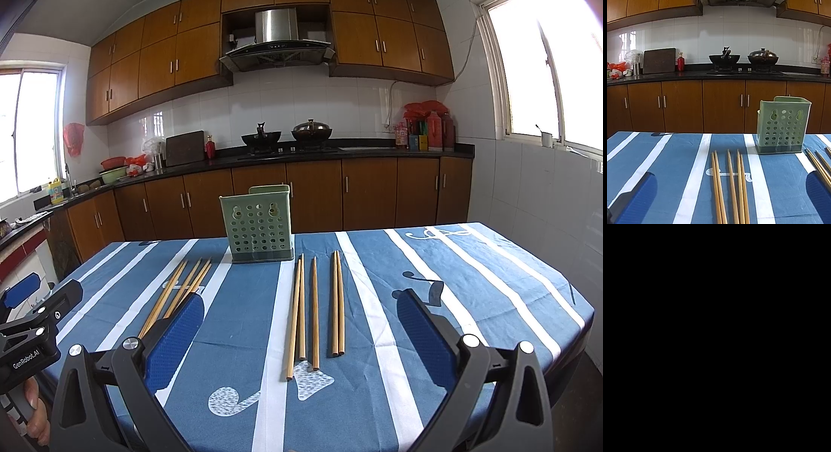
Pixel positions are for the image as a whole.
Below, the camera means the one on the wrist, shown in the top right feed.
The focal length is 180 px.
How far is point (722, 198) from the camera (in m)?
0.304
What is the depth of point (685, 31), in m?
1.931
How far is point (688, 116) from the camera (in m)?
1.660
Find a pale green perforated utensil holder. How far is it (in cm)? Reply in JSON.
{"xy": [781, 125], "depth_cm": 45.3}
